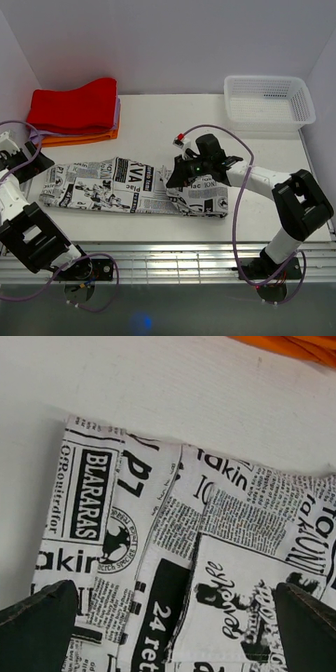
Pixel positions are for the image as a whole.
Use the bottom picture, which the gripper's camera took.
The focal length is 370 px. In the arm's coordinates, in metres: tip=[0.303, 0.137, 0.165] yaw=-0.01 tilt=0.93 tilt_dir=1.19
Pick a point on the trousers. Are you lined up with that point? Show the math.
Trousers: pixel (204, 565)
Going straight down, the gripper lands at: (109, 567)
Offset right in the image ≈ 0.075 m
Offset up in the image ≈ -0.002 m
Image right, in the arm's axes = (cos(yaw), sin(yaw)) = (cos(-0.01), sin(-0.01)) = (1.000, -0.010)
Image up, in the arm's axes = (-sin(yaw), cos(yaw)) = (0.010, 1.000)
Move = offset right × image right + offset up × image up = 0.075 × (1.000, -0.010) + (-0.002) × (0.010, 1.000) = (0.075, -0.003) m
Goal = tip + move = (0.303, 0.137) + (0.075, -0.003) = (0.378, 0.134) m
Distance to move = √(0.075² + (-0.003)²) = 0.075 m
Lined up (within 0.02 m)? 0.075 ≥ 0.02, so no
